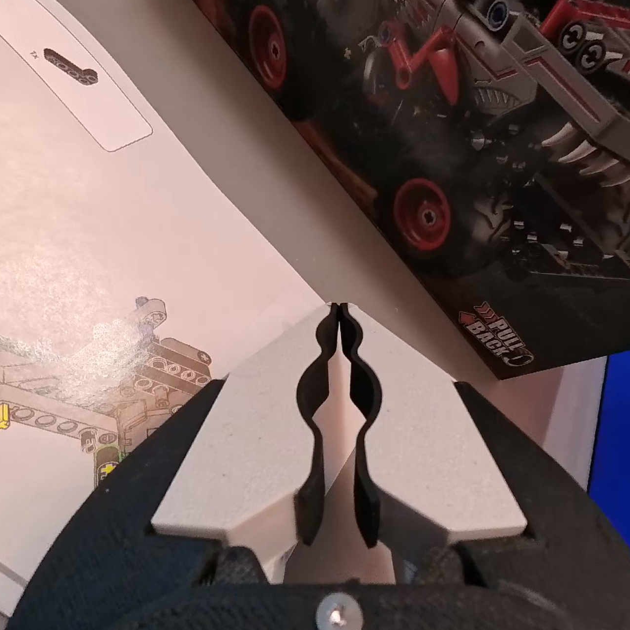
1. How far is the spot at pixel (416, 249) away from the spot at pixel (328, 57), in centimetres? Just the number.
8.8
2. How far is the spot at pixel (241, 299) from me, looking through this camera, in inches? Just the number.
5.8
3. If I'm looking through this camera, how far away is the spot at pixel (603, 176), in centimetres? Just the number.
13.3
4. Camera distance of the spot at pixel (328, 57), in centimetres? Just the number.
16.6
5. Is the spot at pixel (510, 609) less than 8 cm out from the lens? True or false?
True
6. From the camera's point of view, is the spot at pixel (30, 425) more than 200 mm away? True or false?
False
